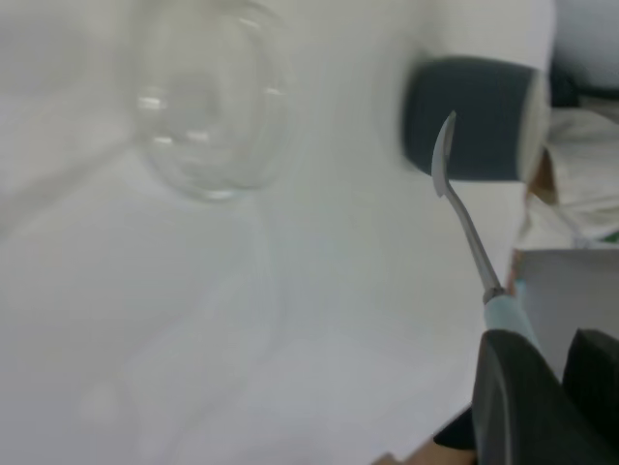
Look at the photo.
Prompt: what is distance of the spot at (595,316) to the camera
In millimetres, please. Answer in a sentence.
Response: Relative to the camera, the spot at (595,316) sits at a depth of 1648 millimetres.

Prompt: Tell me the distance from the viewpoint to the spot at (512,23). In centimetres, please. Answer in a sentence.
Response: Looking through the camera, the spot at (512,23) is about 68.9 centimetres away.

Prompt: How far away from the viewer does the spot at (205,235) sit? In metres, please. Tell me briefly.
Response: The spot at (205,235) sits 0.278 metres from the camera.

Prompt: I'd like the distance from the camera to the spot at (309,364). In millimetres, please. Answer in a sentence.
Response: From the viewpoint of this photo, the spot at (309,364) is 394 millimetres away.

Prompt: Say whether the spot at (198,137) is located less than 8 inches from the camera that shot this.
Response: no

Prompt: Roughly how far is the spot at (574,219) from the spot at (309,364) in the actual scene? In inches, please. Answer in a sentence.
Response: A straight line from the spot at (574,219) to the spot at (309,364) would be 43.9 inches long.

